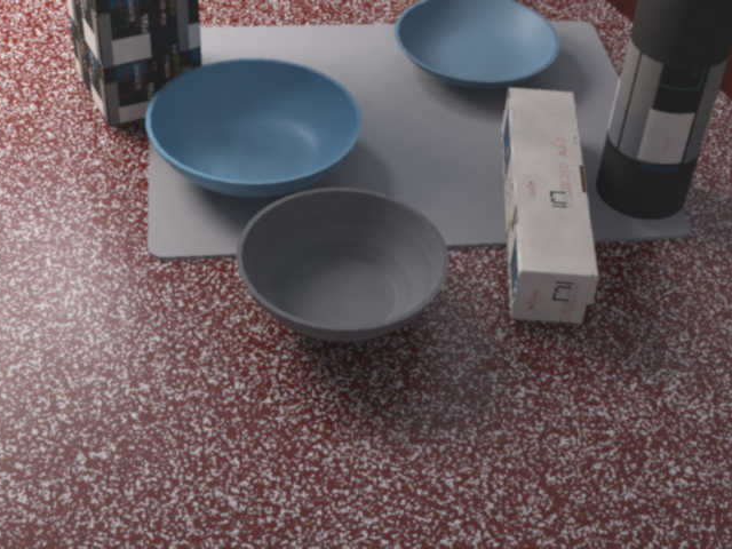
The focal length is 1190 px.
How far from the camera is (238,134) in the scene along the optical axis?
2.653 feet

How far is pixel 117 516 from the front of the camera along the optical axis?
1.922 feet

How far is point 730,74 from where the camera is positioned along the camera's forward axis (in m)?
2.397

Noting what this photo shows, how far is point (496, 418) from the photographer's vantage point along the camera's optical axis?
2.115 feet

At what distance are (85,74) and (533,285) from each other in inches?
14.33

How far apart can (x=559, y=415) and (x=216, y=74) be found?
343 millimetres

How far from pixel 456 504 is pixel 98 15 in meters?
0.386

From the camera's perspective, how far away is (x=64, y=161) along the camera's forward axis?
788mm

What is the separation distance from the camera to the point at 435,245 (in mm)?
693

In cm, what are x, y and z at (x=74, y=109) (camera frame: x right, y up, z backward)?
(-20.3, 11.5, -83.2)

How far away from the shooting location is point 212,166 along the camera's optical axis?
782 mm

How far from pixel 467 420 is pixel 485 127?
26.8 cm

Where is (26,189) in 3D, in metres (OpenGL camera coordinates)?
(-0.217, 0.055, -0.765)

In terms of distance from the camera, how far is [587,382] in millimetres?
667

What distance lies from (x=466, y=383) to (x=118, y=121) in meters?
0.318

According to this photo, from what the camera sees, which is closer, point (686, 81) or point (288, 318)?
point (288, 318)

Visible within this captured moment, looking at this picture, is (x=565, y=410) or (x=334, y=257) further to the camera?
(x=334, y=257)

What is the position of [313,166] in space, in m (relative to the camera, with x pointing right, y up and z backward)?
(-0.034, 0.071, -0.784)

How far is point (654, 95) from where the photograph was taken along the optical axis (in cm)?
71.0

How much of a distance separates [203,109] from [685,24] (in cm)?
32.4
